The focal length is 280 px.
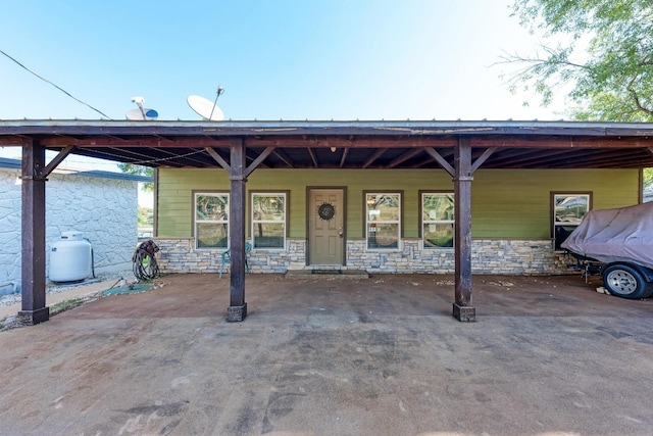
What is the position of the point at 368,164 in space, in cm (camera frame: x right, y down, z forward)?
(95, -119, 639)

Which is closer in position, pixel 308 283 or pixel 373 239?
pixel 308 283

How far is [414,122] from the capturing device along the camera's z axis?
11.4 feet

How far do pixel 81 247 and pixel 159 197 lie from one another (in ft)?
6.21

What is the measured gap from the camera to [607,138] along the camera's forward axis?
151 inches

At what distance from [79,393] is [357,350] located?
7.83ft

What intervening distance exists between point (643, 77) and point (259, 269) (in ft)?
38.3

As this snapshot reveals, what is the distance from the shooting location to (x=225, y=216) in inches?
279

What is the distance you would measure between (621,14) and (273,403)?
478 inches

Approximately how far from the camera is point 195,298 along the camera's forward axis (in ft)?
15.9

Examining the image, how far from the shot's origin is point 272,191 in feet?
23.1

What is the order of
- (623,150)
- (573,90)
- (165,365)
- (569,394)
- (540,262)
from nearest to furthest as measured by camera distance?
1. (569,394)
2. (165,365)
3. (623,150)
4. (540,262)
5. (573,90)

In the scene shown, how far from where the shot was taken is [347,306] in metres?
4.41

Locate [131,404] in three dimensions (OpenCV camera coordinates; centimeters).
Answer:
(-145, 138, 211)

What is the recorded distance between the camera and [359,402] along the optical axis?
6.97 ft

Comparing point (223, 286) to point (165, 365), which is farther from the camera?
point (223, 286)

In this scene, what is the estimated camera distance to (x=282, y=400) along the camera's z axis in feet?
7.06

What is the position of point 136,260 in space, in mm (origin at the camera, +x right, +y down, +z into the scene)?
(-4171, 939, 6234)

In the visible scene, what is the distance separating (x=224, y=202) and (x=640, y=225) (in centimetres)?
820

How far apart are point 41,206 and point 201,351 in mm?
3042

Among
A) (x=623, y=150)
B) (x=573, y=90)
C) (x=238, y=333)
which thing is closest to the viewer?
(x=238, y=333)

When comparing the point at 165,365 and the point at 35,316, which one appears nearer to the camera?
the point at 165,365

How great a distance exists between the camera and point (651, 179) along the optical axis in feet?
37.4
